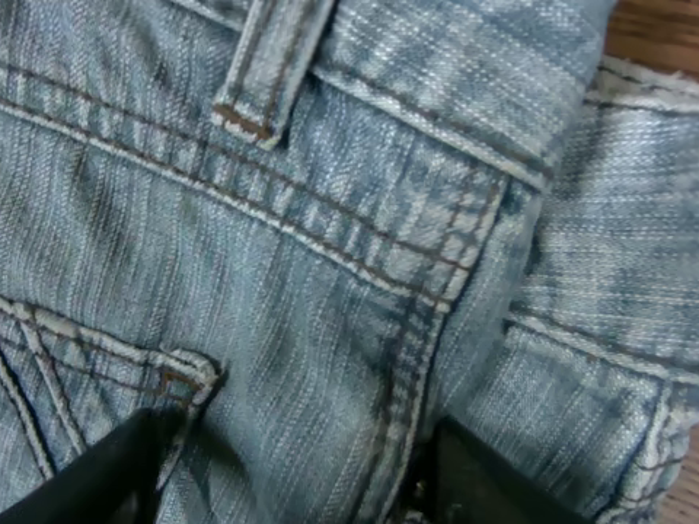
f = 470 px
Find the left/right offset of the denim near column 274, row 219 relative to the tips of the gripper.
0.004 meters left to line up with the denim near column 274, row 219.
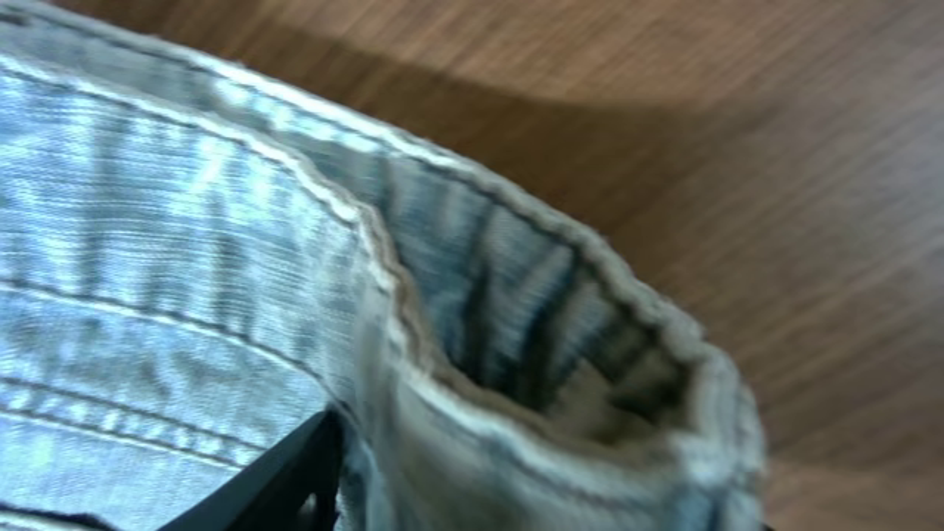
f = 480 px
Find the left/right offset of the denim near column 487, row 325 relative to the tips of the gripper.
0.004 meters right to line up with the denim near column 487, row 325.
